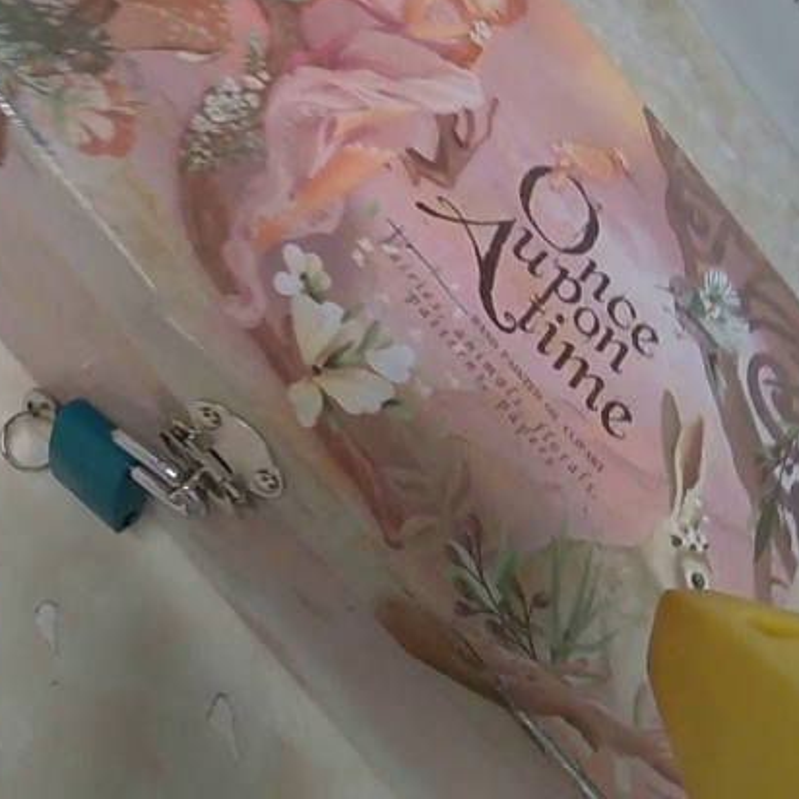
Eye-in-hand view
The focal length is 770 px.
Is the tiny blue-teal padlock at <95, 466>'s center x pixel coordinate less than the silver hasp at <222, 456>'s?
yes
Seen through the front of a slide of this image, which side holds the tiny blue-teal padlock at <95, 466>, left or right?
left
